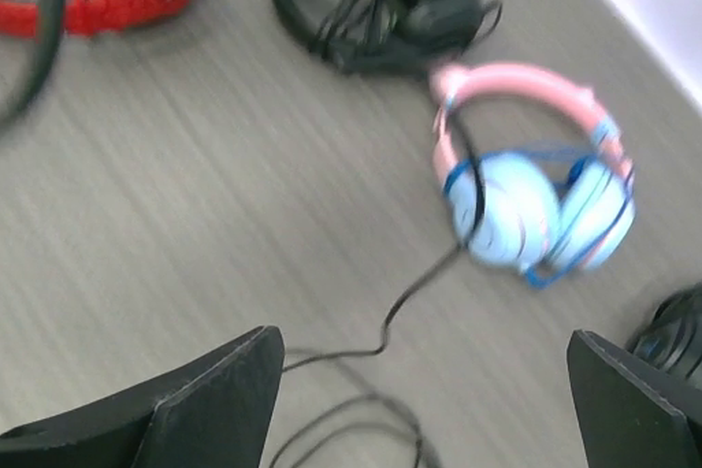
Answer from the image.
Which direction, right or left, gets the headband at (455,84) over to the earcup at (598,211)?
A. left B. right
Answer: B. right
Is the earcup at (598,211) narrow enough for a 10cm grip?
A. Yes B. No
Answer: A. Yes
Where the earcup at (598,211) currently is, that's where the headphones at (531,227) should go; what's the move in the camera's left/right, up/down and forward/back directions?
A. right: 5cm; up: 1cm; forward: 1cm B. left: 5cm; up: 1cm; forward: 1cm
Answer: A. right: 5cm; up: 1cm; forward: 1cm
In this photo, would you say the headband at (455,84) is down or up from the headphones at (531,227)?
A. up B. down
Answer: A. up
